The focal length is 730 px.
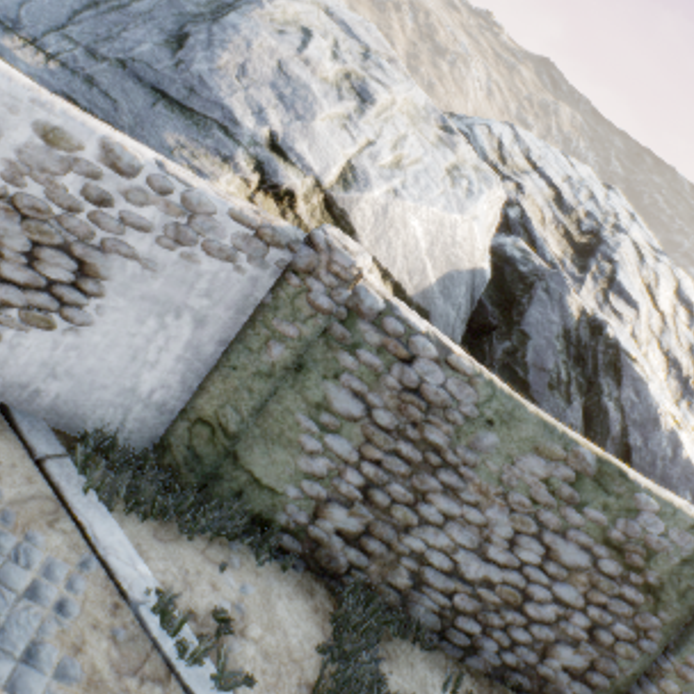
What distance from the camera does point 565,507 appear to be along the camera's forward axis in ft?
28.2

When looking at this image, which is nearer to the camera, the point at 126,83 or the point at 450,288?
the point at 126,83

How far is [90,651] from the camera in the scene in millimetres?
6380

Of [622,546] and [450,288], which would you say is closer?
[622,546]

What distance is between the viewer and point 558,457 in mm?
8369

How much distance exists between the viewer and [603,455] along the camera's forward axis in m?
8.51

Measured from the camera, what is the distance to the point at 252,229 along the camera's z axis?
7404 mm

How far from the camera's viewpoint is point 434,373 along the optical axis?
8.02 m

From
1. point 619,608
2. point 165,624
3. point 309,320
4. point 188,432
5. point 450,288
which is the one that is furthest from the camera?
point 450,288

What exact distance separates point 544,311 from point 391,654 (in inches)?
212

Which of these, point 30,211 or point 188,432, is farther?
point 188,432

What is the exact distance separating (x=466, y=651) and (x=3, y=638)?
526 centimetres

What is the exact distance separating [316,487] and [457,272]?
4219mm

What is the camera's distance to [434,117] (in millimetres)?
12690

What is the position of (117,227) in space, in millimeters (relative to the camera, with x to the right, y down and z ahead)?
(-2177, -1204, 7154)

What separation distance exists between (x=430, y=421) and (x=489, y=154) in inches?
380

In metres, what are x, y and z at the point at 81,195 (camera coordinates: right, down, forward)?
(-2.46, -1.47, 6.94)

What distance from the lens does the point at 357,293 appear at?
7684 millimetres

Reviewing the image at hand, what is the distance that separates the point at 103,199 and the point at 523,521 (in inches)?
225

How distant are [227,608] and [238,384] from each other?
2.08 meters

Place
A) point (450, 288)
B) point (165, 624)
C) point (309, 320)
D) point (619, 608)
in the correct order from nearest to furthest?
point (165, 624) → point (309, 320) → point (619, 608) → point (450, 288)

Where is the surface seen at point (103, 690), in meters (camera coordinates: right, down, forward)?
(-1.75, 2.44, 6.20)

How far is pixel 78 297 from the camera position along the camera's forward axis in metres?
7.44
